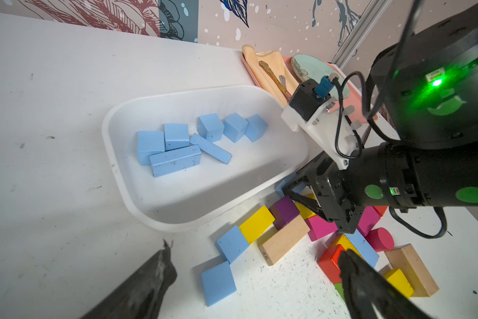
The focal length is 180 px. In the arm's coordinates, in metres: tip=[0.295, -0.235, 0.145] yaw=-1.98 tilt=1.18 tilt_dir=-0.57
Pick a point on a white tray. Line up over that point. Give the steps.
White tray: pixel (174, 202)
Where the gripper would land: (213, 283)
Gap right in the image ≈ -0.057 m
Gap up in the image ≈ 0.080 m
Image right, in the arm's axes = (cos(yaw), sin(yaw)) = (cos(-1.98), sin(-1.98)) = (-0.398, -0.917)
Image up, in the arm's axes = (-sin(yaw), cos(yaw)) = (0.917, -0.398)
Move = gap right * image right + gap up * image up = -0.057 * (-0.398, -0.917) + 0.080 * (0.917, -0.398) = (0.096, 0.020) m
Target = tip + move = (0.295, -0.235) + (0.096, 0.020) = (0.391, -0.215) m
Length of the move = sqrt(0.096^2 + 0.020^2) = 0.098 m
Lined up before moving (within 0.02 m)? 0.098 >= 0.02, so no
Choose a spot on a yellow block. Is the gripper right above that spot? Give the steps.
Yellow block: pixel (252, 228)
Where the gripper would land: (213, 283)
Gap right in the image ≈ 0.042 m
Gap up in the image ≈ 0.056 m
Image right, in the arm's axes = (cos(yaw), sin(yaw)) = (cos(-1.98), sin(-1.98)) = (-0.398, -0.917)
Image up, in the arm's axes = (-sin(yaw), cos(yaw)) = (0.917, -0.398)
Move = gap right * image right + gap up * image up = 0.042 * (-0.398, -0.917) + 0.056 * (0.917, -0.398) = (0.035, -0.061) m
Target = tip + move = (0.295, -0.235) + (0.035, -0.061) = (0.330, -0.296) m
Length of the move = sqrt(0.035^2 + (-0.061)^2) = 0.070 m
Lined up (within 0.02 m)? 0.070 >= 0.02, so no
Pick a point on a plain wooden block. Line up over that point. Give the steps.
Plain wooden block: pixel (404, 258)
Where the gripper would land: (213, 283)
Gap right in the image ≈ 0.279 m
Gap up in the image ≈ 0.036 m
Image right, in the arm's axes = (cos(yaw), sin(yaw)) = (cos(-1.98), sin(-1.98)) = (-0.398, -0.917)
Image up, in the arm's axes = (-sin(yaw), cos(yaw)) = (0.917, -0.398)
Move = gap right * image right + gap up * image up = 0.279 * (-0.398, -0.917) + 0.036 * (0.917, -0.398) = (-0.078, -0.270) m
Target = tip + move = (0.295, -0.235) + (-0.078, -0.270) = (0.217, -0.505) m
Length of the move = sqrt((-0.078)^2 + (-0.270)^2) = 0.281 m
Lined up before moving (within 0.02 m)? 0.281 >= 0.02, so no
